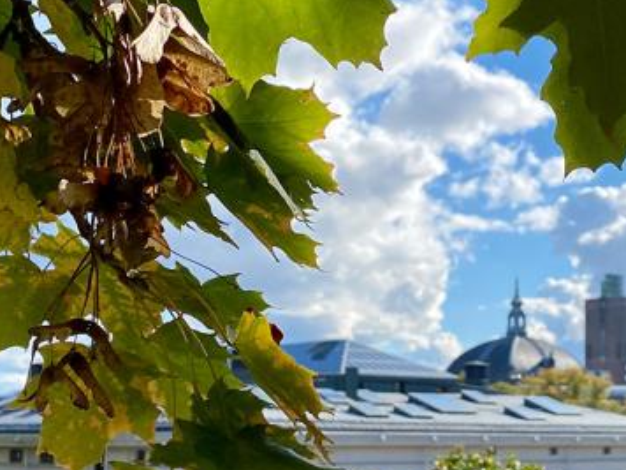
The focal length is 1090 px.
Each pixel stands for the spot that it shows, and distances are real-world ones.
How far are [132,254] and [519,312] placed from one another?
55.8 m

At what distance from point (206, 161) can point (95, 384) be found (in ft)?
0.81

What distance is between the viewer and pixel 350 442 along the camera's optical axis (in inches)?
627

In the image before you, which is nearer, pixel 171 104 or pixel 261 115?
pixel 171 104

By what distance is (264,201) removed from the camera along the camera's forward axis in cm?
96

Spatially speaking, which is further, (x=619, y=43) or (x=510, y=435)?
(x=510, y=435)

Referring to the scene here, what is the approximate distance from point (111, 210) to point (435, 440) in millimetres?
17358

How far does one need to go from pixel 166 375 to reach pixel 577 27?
53 cm

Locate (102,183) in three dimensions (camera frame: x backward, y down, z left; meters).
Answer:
(-0.77, -0.03, 0.14)

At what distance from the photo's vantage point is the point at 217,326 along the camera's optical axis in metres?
0.94

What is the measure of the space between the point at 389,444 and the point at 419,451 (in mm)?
825

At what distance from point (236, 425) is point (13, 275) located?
0.28m

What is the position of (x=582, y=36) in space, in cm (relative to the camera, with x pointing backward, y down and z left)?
(-62, -11, -15)

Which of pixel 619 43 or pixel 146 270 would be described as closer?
pixel 619 43

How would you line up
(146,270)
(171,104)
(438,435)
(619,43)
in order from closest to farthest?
(619,43), (171,104), (146,270), (438,435)

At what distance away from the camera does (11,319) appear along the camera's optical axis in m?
1.07

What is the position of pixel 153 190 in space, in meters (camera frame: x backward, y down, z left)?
(-0.80, -0.03, 0.11)

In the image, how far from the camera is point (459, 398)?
75.9 feet

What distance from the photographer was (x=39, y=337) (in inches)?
33.8

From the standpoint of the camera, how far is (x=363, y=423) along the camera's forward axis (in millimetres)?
17523

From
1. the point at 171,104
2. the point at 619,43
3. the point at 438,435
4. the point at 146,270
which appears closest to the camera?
the point at 619,43

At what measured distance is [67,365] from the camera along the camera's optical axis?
894 mm

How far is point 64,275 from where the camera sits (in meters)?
1.06
